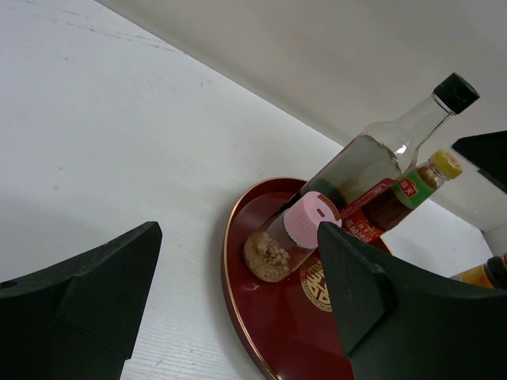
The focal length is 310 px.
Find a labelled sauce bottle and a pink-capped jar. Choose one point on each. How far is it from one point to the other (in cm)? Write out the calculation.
Labelled sauce bottle: pixel (367, 166), depth: about 31.2 cm
Pink-capped jar: pixel (283, 241), depth: about 30.6 cm
Gap across the image: about 11.3 cm
Depth gap = 31.2 - 30.6 = 0.6 cm
Straight-line distance = sqrt(gap across the image^2 + depth gap^2) = sqrt(11.3^2 + 0.6^2) = 11.3 cm
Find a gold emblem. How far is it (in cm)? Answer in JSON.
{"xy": [312, 277], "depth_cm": 38.9}
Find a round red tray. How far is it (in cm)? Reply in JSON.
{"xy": [282, 320], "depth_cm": 32.9}
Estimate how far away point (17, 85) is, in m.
0.332
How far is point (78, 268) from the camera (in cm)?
8.7
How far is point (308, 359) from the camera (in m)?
0.318
